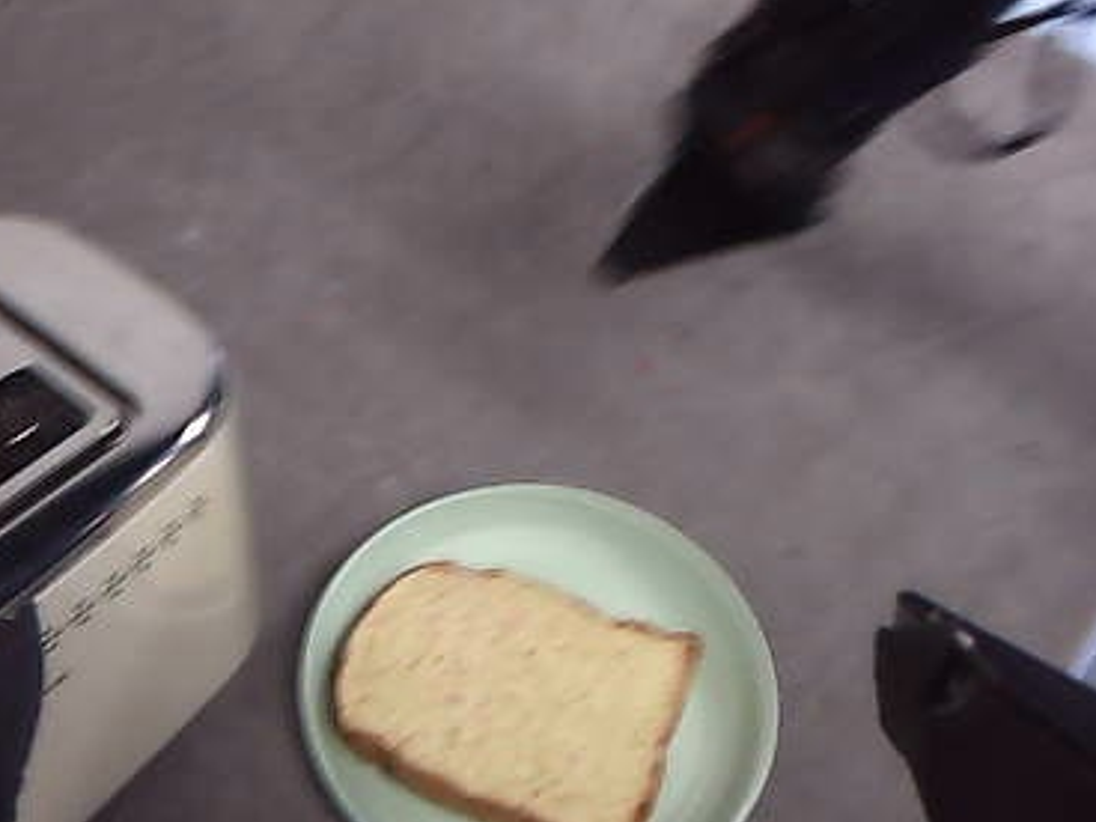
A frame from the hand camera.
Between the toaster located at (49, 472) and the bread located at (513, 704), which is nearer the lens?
Pretty sure it's the toaster.
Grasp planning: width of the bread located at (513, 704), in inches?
I'd say 5 inches.
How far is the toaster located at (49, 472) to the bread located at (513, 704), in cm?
My estimate is 22 centimeters.
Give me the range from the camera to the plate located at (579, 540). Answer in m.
About 0.63 meters.
